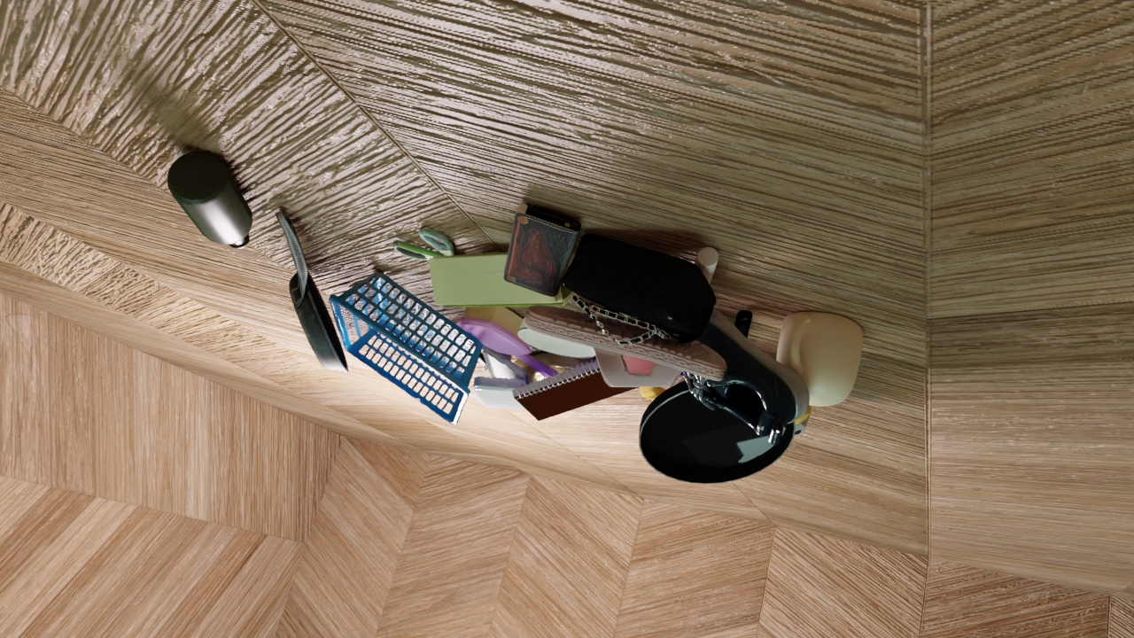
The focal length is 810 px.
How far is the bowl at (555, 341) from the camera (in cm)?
116.7
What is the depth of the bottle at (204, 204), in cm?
106.6
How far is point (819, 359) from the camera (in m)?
0.935
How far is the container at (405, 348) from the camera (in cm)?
138.3
